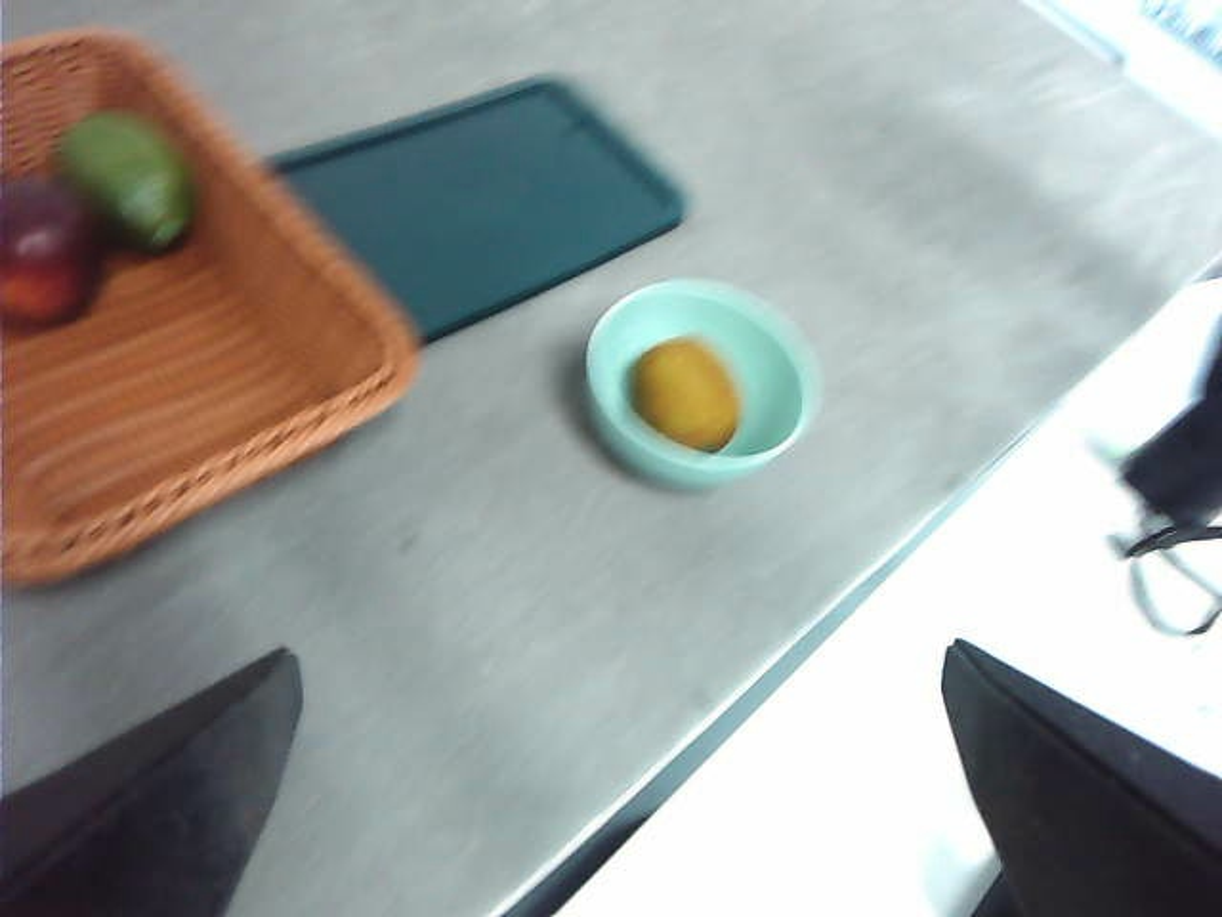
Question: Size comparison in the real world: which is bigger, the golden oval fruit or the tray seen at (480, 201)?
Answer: the tray

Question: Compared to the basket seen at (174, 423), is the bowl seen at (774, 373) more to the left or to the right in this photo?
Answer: right

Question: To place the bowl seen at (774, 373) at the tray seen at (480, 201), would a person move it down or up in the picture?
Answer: up

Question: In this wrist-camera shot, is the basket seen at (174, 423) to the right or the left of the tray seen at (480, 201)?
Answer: left

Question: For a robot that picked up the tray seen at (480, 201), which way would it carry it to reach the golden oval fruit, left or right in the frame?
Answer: right

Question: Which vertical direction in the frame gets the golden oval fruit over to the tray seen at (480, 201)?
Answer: up

